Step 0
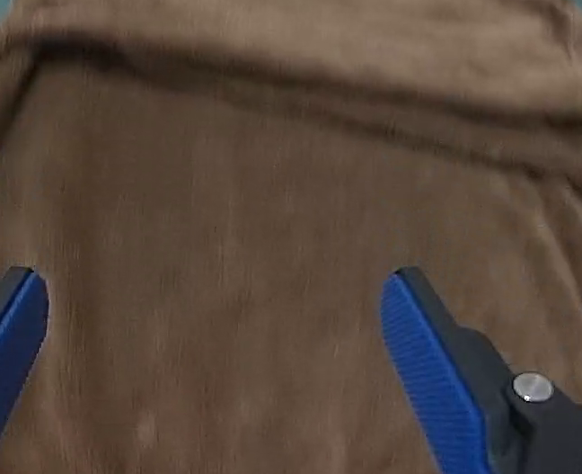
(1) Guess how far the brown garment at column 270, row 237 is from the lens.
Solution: ~27.7 cm
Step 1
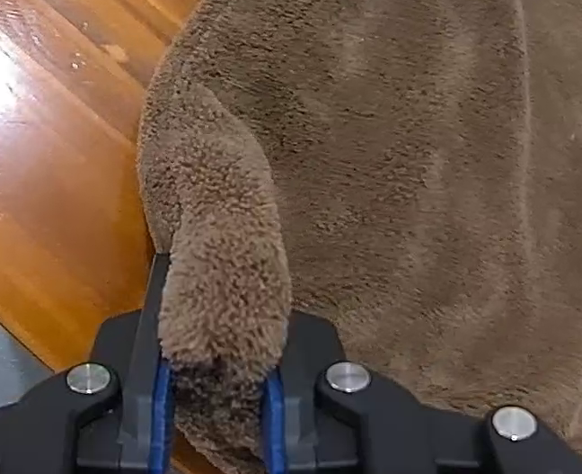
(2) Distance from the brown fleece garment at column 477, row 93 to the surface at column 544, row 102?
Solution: ~4.3 cm
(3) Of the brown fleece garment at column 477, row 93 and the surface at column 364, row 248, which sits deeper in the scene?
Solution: the brown fleece garment at column 477, row 93
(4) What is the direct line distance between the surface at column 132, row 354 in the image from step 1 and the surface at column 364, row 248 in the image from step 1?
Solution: ~9.0 cm
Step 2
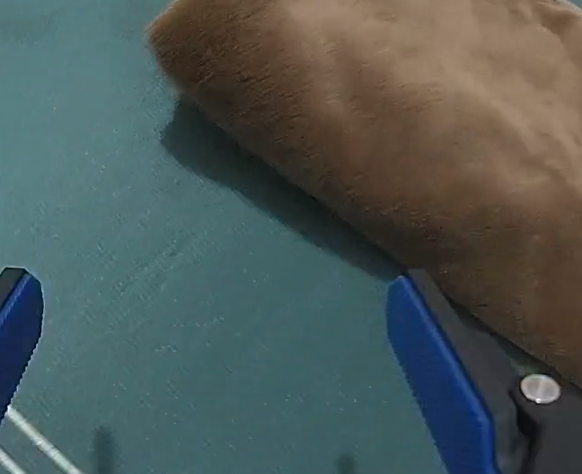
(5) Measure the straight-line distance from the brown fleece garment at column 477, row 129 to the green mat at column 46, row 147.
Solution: ~18.5 cm
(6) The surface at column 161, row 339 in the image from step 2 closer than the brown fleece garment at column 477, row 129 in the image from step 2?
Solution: yes
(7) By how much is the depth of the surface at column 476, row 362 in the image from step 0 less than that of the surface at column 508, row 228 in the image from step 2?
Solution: 15.0 cm
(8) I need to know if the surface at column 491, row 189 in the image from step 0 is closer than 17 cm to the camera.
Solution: no
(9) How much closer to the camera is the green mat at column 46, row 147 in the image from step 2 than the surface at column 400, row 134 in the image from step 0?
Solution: 11.6 cm
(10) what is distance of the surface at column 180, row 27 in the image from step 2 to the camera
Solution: ~19.1 cm
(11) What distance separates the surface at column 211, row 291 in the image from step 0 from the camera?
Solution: ~25.8 cm
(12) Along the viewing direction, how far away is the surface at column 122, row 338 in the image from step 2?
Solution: ~18.9 cm
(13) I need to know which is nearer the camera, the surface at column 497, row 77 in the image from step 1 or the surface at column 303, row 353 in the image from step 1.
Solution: the surface at column 303, row 353 in the image from step 1
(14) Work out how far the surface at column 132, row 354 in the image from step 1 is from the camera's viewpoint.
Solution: ~8.7 cm
